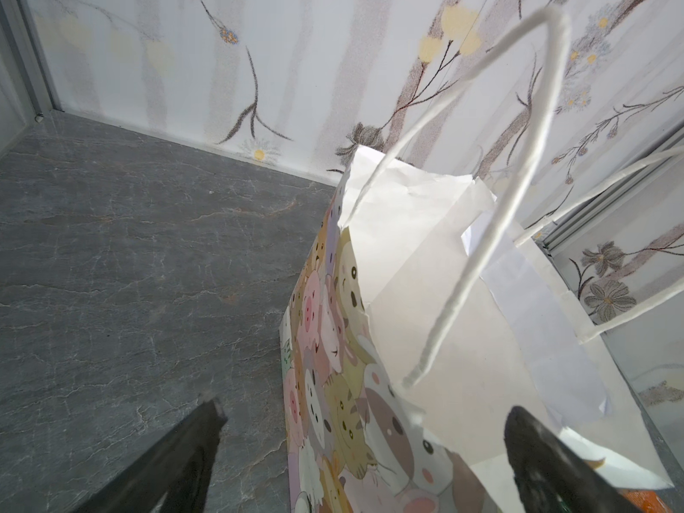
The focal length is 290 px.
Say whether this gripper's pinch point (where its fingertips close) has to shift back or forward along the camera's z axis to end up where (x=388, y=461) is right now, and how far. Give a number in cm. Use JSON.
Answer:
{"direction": "forward", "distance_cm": 3.4}

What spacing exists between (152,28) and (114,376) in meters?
0.434

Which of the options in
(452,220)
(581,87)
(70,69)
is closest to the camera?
(452,220)

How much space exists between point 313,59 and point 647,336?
927 millimetres

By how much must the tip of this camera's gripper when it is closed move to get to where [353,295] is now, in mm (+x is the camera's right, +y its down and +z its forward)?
(0, -33, 38)

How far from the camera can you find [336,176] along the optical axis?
2.066 ft

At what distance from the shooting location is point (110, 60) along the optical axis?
44.7 cm

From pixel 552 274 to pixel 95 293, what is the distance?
0.441m

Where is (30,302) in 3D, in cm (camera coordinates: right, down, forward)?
(-30.7, 4.2, 30.7)

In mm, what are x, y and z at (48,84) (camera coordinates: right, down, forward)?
(-432, -238, 454)

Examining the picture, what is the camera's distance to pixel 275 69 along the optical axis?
18.72 inches

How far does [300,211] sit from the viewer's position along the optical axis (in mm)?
520

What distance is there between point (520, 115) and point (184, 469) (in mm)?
725

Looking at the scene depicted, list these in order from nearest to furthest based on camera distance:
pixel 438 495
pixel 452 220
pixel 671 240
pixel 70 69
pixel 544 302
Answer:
pixel 438 495
pixel 544 302
pixel 452 220
pixel 70 69
pixel 671 240

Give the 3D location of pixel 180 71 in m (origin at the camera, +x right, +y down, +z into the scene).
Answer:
(-0.251, -0.272, 0.465)

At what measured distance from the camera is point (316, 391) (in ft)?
0.657

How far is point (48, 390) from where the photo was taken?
274mm

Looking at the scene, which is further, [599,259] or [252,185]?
[599,259]

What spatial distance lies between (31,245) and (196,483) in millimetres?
393

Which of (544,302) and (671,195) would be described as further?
(671,195)

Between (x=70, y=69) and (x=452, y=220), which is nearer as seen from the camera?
(x=452, y=220)

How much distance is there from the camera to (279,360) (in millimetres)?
358

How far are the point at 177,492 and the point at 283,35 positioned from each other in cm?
52.4

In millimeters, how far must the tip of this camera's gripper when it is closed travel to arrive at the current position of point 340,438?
93

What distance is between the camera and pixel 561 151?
64.7 centimetres

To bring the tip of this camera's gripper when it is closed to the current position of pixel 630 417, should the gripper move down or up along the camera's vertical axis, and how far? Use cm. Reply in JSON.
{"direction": "down", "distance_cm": 3.2}

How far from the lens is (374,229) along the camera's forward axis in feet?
0.844
